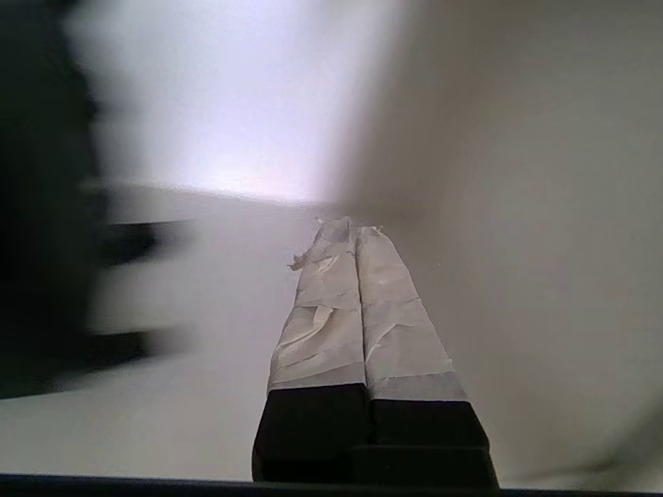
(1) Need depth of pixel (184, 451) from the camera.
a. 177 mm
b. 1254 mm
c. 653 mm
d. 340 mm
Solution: d
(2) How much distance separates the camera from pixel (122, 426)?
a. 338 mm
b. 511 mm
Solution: a
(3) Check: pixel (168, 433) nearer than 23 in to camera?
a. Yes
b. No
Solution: a
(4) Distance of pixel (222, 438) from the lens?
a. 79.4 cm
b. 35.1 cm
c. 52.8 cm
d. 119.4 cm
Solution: b
